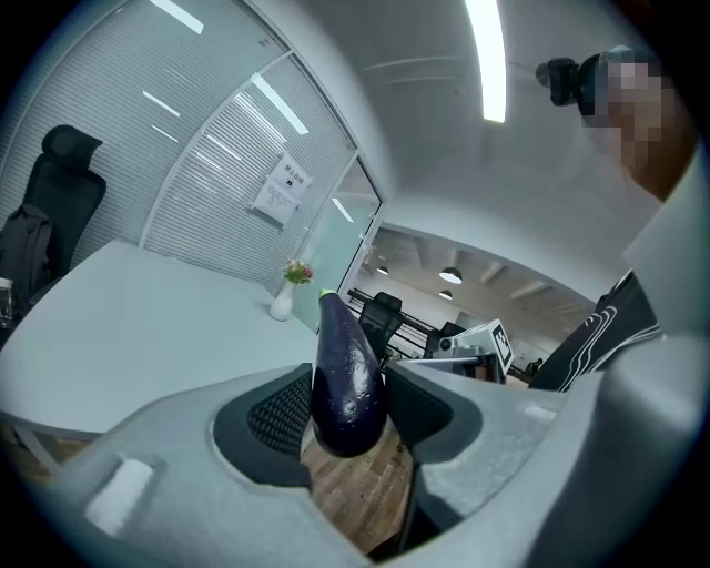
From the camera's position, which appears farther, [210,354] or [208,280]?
[208,280]

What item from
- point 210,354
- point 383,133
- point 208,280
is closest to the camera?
point 210,354

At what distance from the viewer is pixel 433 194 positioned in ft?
7.29

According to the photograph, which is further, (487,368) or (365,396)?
(487,368)

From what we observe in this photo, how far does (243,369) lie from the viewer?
1.201ft

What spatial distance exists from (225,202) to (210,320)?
2.682ft

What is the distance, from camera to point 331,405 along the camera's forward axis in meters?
0.08

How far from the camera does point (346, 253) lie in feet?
7.29

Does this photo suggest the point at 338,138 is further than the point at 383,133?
No

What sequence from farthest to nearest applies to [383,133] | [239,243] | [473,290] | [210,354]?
[473,290] > [383,133] > [239,243] > [210,354]

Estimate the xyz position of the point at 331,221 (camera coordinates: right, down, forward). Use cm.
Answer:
(-23.4, -66.7, 177.5)

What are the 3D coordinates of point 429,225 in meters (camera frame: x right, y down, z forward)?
(1.061, -0.770, 2.113)

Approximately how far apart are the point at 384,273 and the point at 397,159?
3.99m

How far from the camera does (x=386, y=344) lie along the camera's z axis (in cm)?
182.7

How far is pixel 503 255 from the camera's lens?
1.61m

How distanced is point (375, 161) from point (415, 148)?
3.776ft

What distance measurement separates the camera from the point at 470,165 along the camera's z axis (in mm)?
2010

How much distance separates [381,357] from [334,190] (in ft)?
6.09

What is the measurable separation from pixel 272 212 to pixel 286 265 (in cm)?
65.5

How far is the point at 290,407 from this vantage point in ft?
0.22

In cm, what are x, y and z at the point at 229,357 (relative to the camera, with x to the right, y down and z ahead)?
(-33.7, 20.8, 37.5)

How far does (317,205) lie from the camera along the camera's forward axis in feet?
4.84

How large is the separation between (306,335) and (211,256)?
839 mm
